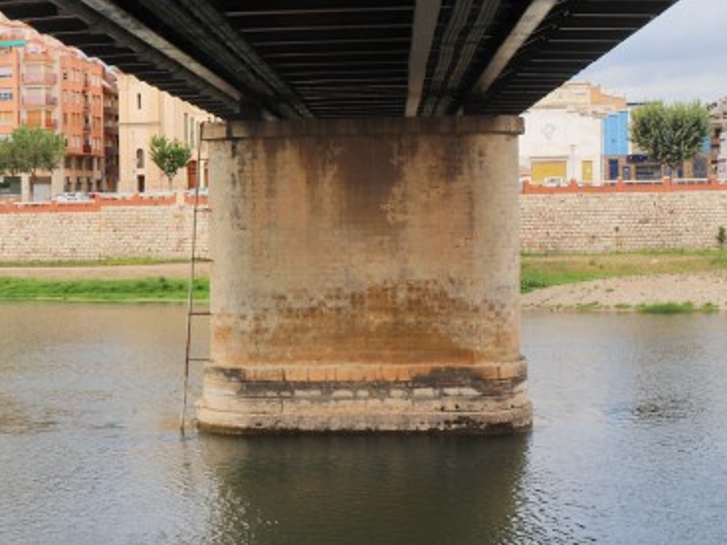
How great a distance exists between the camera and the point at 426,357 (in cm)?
2014

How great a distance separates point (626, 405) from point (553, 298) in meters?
22.7

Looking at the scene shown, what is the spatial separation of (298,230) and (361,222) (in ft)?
3.00

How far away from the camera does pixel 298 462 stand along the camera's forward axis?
18.3 m

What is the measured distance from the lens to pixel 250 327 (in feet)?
66.0

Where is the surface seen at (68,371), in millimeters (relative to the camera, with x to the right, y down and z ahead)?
(-6065, 2040, 28492)

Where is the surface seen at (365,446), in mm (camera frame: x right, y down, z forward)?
(19, 2380, 19257)

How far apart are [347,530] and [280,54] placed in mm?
5103

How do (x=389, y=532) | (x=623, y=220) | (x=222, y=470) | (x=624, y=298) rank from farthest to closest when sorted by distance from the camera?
(x=623, y=220) > (x=624, y=298) > (x=222, y=470) > (x=389, y=532)

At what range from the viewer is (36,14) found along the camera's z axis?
12879 millimetres

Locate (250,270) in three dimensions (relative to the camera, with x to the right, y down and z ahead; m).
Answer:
(-1.63, -0.03, 20.15)

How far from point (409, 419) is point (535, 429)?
231cm

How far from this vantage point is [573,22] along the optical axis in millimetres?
14365

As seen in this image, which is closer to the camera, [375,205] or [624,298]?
[375,205]

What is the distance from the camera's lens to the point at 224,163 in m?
20.3

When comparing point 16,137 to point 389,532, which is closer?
point 389,532

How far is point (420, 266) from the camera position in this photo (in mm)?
20023

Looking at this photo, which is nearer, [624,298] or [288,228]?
[288,228]

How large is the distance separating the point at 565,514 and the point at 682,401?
8994 millimetres

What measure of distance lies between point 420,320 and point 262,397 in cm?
252

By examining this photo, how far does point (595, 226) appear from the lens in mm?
55424

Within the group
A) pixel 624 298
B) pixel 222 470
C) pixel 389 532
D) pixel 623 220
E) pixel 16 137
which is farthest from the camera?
pixel 16 137

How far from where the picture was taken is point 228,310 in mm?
20215
